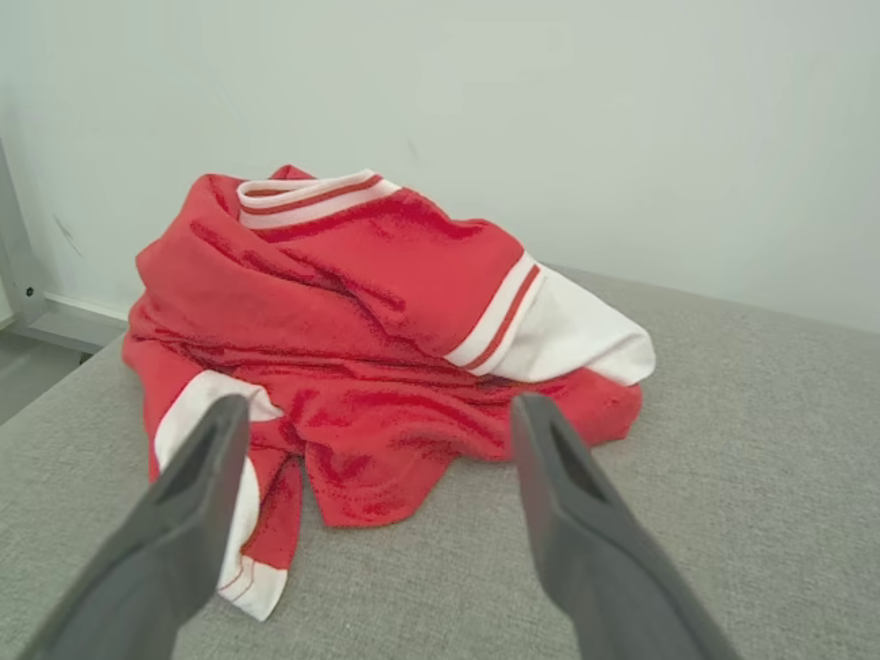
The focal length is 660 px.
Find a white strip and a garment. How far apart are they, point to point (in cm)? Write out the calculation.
White strip: pixel (462, 355), depth ≈ 24.4 cm
Garment: pixel (366, 312), depth ≈ 25.4 cm
Offset in the image plane ≈ 3.9 cm
Depth offset = 25.4 - 24.4 = 1.0 cm
Total distance = √(offset in the image plane² + depth offset²) = √(3.9² + 1.0²) = 4.0 cm
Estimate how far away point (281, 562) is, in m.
0.227
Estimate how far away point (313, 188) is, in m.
0.279
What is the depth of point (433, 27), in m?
0.555
